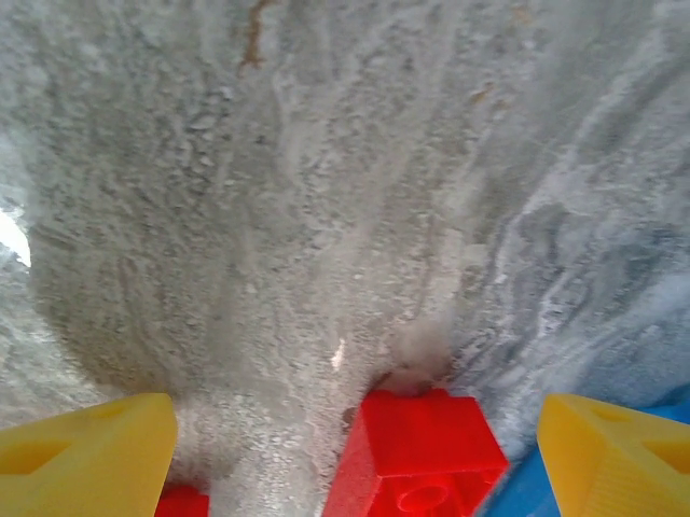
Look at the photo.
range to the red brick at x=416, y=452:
0.093 meters
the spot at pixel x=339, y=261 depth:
0.083 meters
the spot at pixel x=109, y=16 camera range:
0.054 meters
